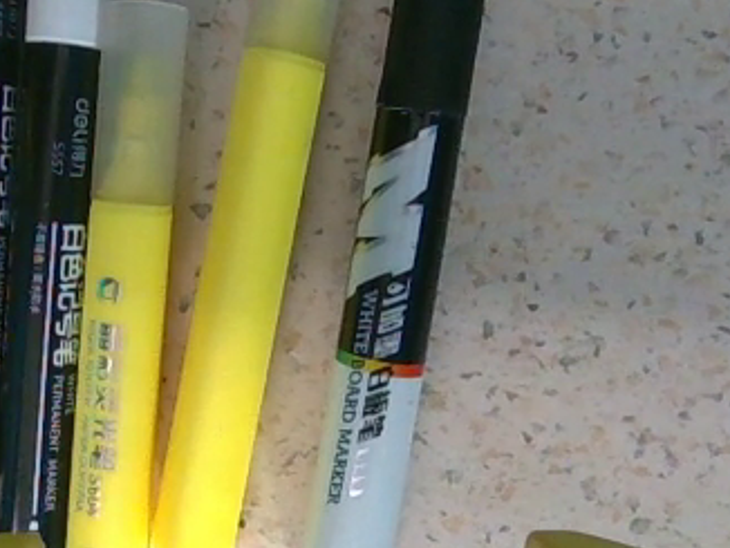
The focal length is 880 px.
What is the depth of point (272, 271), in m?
0.155
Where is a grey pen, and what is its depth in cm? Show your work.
Pixel: (370, 401)
Edge pixels: (348, 288), (434, 303)
Apparent size = √((434 - 348)² + (303 - 288)²) = 87 px
True size ≈ 1.5 cm
Depth = focal length · true size / apparent size = 880 · 1.5 / 87 = 15.2 cm
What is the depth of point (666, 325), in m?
0.153
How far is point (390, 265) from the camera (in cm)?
14.6
